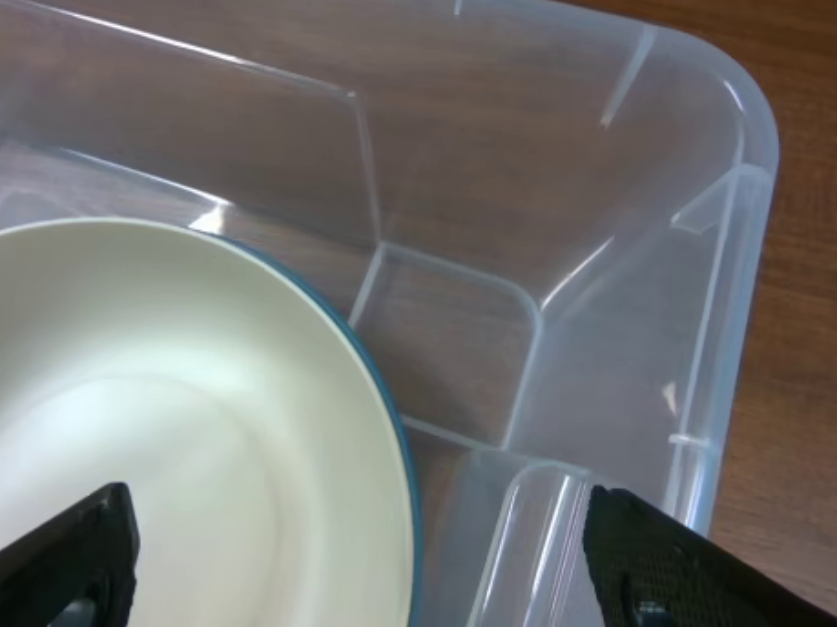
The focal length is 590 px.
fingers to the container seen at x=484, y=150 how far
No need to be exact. 15 centimetres
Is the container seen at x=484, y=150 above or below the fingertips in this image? above
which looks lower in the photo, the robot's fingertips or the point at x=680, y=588 the point at x=680, y=588
